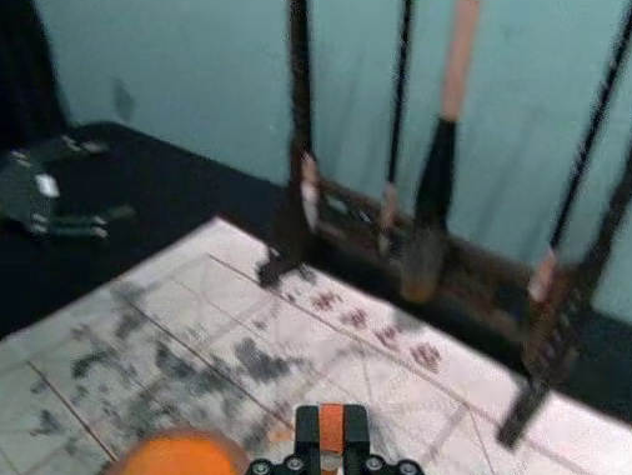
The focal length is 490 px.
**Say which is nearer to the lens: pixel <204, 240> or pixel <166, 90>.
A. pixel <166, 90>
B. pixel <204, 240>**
B

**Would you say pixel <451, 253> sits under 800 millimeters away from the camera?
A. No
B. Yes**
B

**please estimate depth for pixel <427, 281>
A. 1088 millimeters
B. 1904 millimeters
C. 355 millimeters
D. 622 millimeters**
C

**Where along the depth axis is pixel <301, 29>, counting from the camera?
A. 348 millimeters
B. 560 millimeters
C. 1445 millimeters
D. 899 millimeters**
A

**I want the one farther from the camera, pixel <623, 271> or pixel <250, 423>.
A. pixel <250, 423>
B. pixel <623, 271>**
B

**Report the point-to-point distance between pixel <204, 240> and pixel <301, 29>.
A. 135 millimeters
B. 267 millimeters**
B

